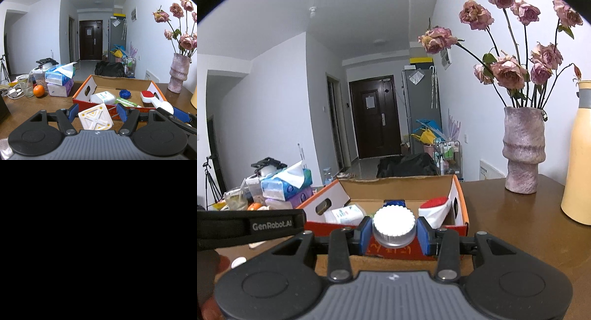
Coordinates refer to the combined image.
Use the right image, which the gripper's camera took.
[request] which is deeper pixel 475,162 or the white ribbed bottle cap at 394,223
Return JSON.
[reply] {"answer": "pixel 475,162"}
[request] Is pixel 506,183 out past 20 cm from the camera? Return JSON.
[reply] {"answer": true}
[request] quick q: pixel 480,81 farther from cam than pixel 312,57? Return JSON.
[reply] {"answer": false}
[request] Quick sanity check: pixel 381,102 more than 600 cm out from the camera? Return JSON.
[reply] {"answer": false}
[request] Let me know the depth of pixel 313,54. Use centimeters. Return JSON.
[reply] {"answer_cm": 234.4}
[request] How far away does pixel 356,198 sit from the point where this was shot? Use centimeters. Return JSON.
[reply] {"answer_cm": 52.2}
